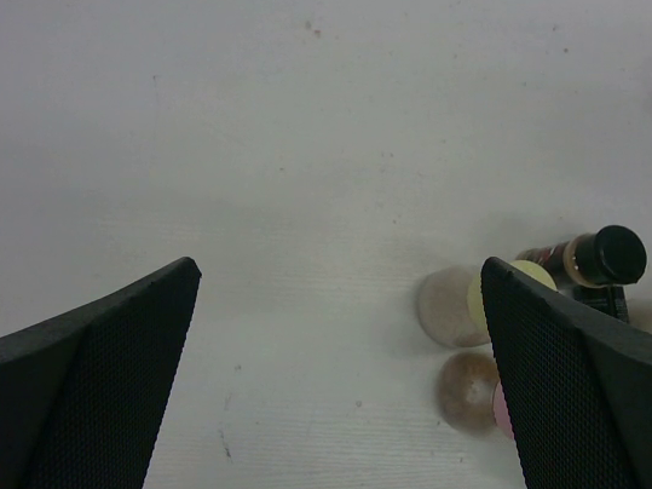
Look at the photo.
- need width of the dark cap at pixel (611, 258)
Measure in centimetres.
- Looks like 4.5 cm.
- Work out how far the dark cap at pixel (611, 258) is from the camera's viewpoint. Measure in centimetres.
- The camera is 31.3 cm from the dark cap at pixel (611, 258).
